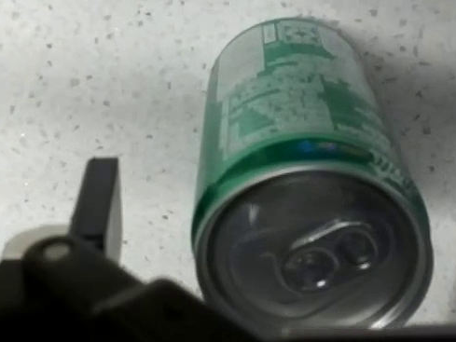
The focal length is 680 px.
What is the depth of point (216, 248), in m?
0.159
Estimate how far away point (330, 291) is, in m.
0.159
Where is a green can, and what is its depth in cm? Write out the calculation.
Pixel: (308, 226)
Endpoints: (197, 183), (403, 167)
Size in the image = √((403 - 197)² + (183 - 167)²) = 207 px
Physical size ≈ 4.8 cm
Depth = focal length · physical size / size in the image = 680 · 4.8 / 207 = 15.8 cm
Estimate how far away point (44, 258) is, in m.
0.111
